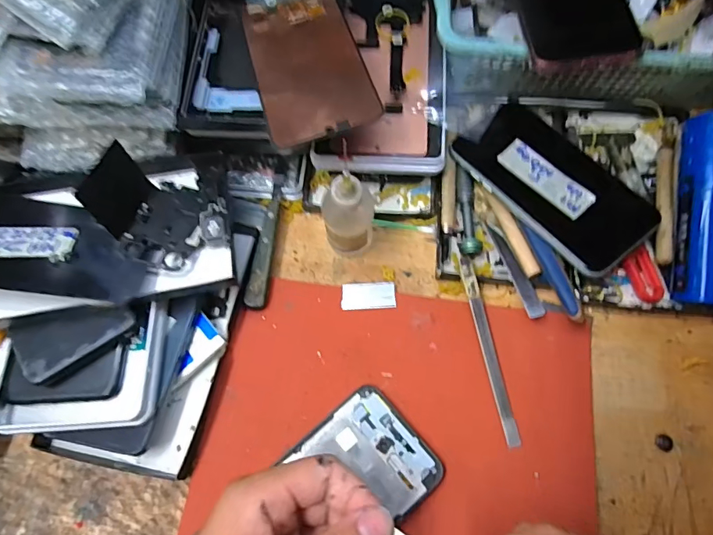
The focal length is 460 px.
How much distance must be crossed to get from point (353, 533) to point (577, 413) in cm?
18.2

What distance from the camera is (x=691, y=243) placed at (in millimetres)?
314

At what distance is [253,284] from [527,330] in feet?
0.654

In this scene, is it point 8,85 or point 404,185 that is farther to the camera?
point 404,185

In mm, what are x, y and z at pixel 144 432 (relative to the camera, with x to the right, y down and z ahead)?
(-132, 103, 289)

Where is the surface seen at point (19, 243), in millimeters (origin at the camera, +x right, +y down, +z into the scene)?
(-217, -15, 300)

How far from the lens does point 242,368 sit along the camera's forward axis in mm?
324

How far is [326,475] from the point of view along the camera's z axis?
0.228 m

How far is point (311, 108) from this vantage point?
0.298m

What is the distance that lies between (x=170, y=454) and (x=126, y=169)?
0.191 metres

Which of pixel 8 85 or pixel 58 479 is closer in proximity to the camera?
pixel 8 85

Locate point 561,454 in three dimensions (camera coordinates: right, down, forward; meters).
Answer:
(0.133, 0.122, 0.297)

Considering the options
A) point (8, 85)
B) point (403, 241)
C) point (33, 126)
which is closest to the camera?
point (8, 85)

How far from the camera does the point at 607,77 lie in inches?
14.21

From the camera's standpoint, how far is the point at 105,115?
11.47 inches

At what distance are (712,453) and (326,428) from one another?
25.2cm

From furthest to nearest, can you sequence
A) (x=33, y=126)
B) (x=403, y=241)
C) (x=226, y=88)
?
(x=403, y=241) → (x=226, y=88) → (x=33, y=126)

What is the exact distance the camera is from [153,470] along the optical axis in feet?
0.988

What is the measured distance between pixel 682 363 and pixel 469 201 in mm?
186

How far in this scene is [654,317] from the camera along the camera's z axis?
1.097 ft

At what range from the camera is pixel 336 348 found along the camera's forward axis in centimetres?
32.9

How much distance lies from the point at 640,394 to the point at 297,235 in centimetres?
27.2

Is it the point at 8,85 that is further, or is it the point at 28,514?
the point at 28,514
